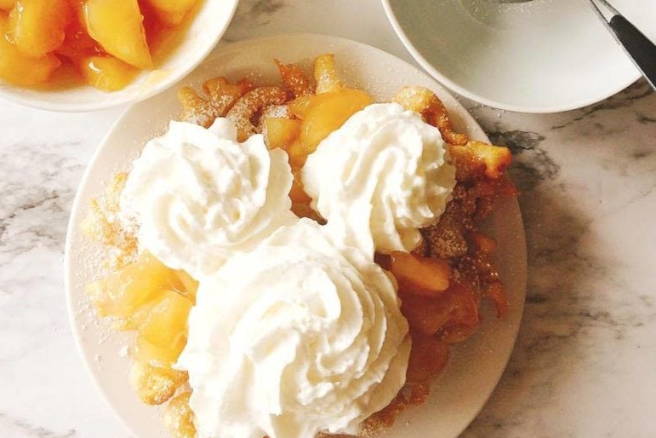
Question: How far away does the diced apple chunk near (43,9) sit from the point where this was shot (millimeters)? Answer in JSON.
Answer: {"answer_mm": 509}

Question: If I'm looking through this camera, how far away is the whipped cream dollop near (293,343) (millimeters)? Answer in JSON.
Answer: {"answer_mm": 487}

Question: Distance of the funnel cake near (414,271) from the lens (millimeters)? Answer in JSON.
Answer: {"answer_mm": 519}

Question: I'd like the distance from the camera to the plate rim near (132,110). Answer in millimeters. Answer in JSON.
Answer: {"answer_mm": 558}

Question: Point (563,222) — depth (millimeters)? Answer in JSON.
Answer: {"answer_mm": 591}

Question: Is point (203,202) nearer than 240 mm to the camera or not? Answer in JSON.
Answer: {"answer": false}

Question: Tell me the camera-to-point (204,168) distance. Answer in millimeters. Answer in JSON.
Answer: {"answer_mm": 512}

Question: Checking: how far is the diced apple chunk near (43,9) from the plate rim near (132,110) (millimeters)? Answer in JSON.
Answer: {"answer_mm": 70}

